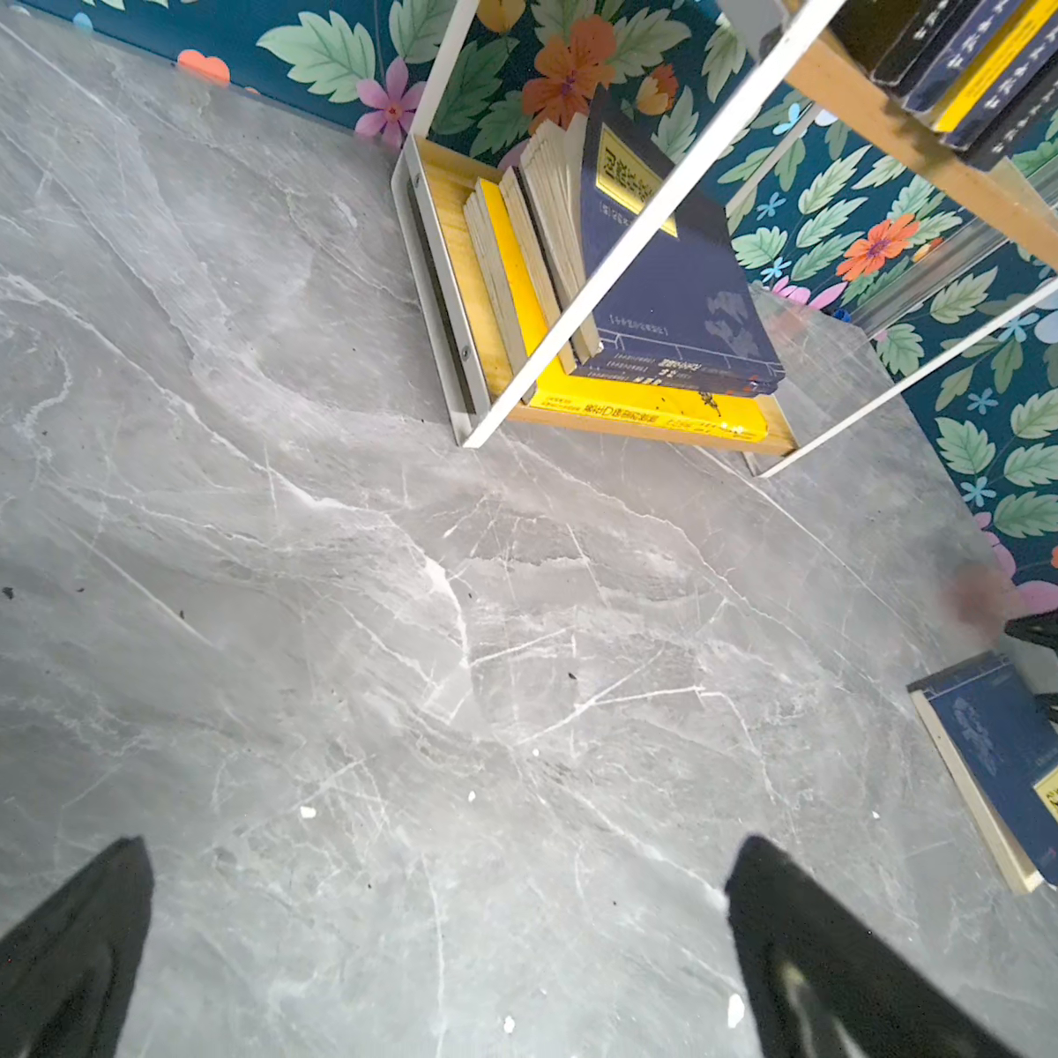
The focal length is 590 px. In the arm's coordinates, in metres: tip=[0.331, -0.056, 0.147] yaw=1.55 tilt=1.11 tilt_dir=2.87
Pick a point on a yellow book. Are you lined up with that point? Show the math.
Yellow book: pixel (957, 104)
Where the gripper would land if lowered vertically: (254, 923)
Gap right in the picture ≈ 0.151 m
Gap up in the picture ≈ 0.212 m
Picture right, in the arm's axes = (cos(yaw), sin(yaw)) = (cos(1.55), sin(1.55)) = (0.021, 1.000)
Picture up, in the arm's axes = (-sin(yaw), cos(yaw)) = (-1.000, 0.021)
Move = gap right × picture right + gap up × picture up = 0.151 × (0.021, 1.000) + 0.212 × (-1.000, 0.021) = (-0.209, 0.155) m
New position = tip + move = (0.331, -0.056) + (-0.209, 0.155) = (0.122, 0.099) m
Distance to move = √((-0.209)² + 0.155²) = 0.260 m
Lined up (within 0.02 m)? 0.260 ≥ 0.02, so no
